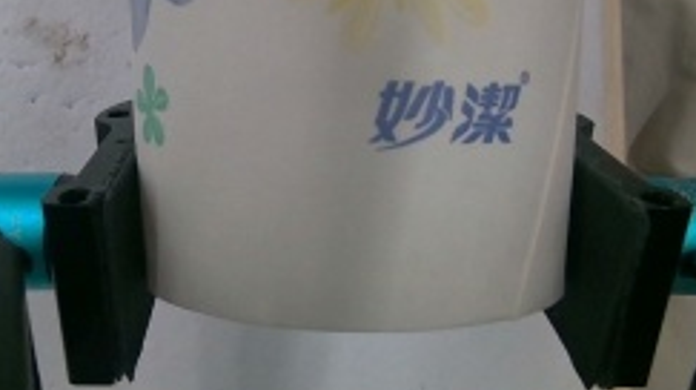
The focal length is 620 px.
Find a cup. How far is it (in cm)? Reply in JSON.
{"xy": [348, 78], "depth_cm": 5.4}
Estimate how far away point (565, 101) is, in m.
0.061
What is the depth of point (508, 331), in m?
0.192
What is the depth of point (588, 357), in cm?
6.7
